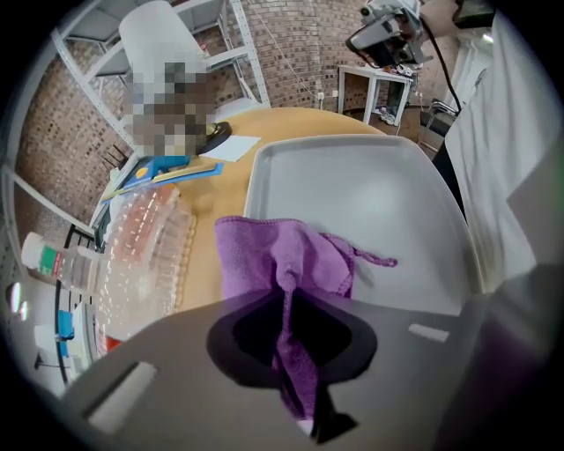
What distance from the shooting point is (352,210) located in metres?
0.133

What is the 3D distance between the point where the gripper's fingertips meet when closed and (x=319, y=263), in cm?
2.9

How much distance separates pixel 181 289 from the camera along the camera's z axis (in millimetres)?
141

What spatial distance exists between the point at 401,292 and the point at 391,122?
7.523ft

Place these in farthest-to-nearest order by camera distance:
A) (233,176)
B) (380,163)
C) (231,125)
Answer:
(231,125)
(233,176)
(380,163)

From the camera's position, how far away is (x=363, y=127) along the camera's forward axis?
22.2 cm

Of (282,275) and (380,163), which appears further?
(380,163)

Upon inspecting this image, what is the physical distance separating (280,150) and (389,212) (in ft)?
0.556

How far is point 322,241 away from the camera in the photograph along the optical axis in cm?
11.8

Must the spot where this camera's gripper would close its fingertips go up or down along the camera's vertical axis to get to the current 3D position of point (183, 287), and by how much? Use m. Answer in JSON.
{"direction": "down", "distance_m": 0.032}

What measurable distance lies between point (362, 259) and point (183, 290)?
0.215 metres

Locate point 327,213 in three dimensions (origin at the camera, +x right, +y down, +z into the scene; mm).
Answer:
(45, -11, 136)

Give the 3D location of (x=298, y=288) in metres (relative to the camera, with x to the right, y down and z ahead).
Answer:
(0.011, 0.052, 0.100)

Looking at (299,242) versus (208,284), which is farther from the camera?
(208,284)

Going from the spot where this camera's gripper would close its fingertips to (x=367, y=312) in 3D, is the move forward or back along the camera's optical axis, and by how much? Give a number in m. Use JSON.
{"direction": "back", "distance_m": 0.053}

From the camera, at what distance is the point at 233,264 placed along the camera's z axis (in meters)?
0.104

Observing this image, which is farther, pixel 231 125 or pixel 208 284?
pixel 231 125

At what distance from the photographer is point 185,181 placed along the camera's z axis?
24.1 centimetres

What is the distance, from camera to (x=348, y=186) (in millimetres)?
145

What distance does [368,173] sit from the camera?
0.148m

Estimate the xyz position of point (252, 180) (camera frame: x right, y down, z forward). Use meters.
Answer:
(-0.039, -0.053, 0.154)

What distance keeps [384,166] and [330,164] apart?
77 millimetres

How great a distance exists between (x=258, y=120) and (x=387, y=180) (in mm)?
348

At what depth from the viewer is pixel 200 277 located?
14.6 cm

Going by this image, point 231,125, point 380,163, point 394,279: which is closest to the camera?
point 394,279

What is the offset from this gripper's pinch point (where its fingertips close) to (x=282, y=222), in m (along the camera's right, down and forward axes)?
(-0.010, -0.055, 0.011)
